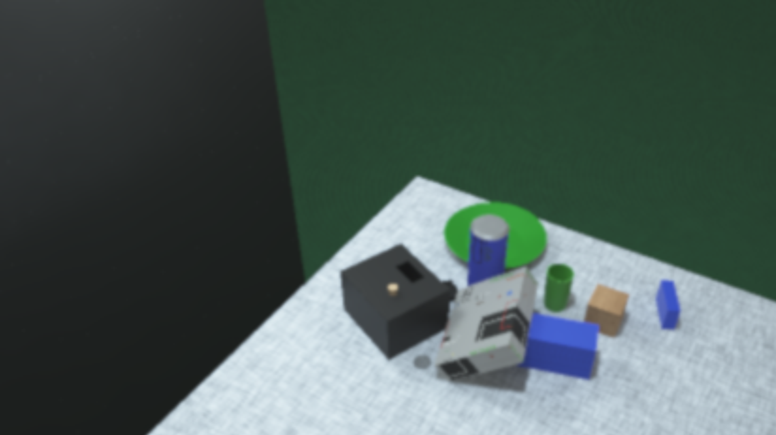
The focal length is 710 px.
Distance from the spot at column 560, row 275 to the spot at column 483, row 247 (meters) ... 0.141
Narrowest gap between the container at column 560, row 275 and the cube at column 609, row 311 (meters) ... 0.031
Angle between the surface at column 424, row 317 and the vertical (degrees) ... 0
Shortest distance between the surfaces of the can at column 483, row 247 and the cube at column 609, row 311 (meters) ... 0.124
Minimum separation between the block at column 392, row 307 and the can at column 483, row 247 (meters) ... 0.056
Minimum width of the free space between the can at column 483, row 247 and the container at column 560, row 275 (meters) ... 0.059
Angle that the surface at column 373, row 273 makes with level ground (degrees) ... 0
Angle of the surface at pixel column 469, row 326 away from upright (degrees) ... 54
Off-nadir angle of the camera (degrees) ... 52
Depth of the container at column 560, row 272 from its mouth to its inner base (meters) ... 0.062
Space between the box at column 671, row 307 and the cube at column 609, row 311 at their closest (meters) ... 0.052
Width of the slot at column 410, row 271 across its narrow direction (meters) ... 0.021
